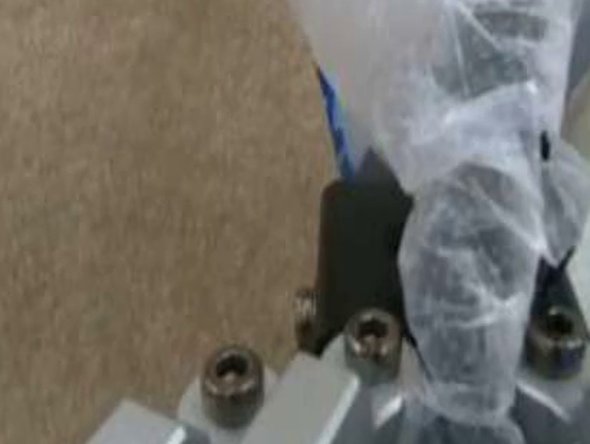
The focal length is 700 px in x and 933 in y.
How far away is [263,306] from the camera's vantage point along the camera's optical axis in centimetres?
42.3

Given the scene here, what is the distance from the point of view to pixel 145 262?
427 mm

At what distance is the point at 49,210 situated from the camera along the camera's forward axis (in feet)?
1.419

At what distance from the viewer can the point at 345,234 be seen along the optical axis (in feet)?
0.383

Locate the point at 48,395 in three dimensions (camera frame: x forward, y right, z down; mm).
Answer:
(403, -135, 71)

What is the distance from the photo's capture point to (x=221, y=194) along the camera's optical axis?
17.39 inches

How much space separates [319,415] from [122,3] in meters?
0.426

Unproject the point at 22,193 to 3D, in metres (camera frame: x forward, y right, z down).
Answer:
(0.435, -0.162, -0.014)

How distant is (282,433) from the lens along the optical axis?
0.084 m

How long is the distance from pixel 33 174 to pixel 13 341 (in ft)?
0.253

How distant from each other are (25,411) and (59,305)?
47 millimetres

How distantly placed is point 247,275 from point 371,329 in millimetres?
326

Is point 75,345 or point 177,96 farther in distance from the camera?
point 177,96

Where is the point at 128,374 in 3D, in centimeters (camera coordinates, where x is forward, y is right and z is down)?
(40.8, -9.3, 6.4)

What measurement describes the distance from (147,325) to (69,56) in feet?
0.478

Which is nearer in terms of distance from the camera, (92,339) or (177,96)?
(92,339)

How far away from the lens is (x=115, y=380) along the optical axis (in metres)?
0.407

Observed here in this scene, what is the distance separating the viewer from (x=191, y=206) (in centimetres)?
43.9

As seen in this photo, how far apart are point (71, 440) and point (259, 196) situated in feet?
0.489

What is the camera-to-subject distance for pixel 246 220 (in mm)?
438
